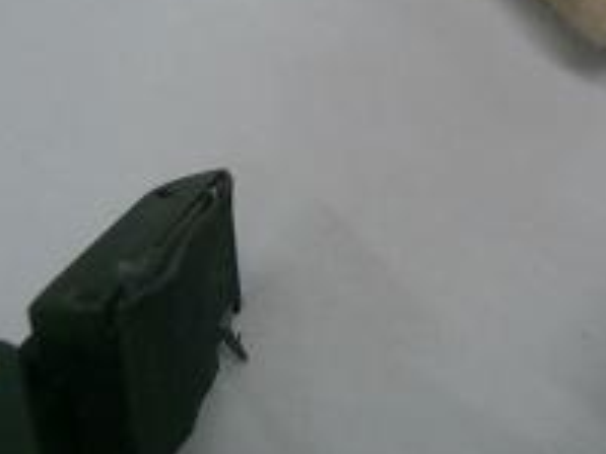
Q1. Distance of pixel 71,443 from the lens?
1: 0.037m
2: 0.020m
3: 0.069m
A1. 3

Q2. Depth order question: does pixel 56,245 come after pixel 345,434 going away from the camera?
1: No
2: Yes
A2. 2

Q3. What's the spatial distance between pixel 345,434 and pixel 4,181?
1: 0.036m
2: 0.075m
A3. 2

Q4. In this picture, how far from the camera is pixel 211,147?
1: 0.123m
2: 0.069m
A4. 1

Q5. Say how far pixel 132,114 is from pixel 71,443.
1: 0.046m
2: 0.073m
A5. 2

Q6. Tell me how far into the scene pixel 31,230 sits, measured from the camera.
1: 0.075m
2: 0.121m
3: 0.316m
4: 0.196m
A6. 2

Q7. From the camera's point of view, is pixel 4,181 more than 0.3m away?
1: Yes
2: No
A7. 2

